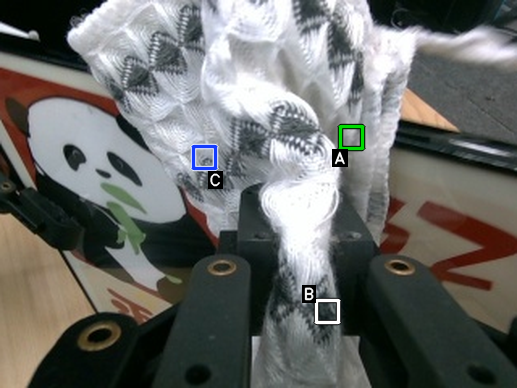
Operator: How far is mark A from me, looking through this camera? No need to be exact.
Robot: Approx. 3 in.
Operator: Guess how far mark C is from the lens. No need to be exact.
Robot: Approx. 4 in.
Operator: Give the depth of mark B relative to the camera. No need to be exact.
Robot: Approx. 3 in.
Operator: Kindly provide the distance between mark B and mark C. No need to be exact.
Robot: Approx. 2 in.
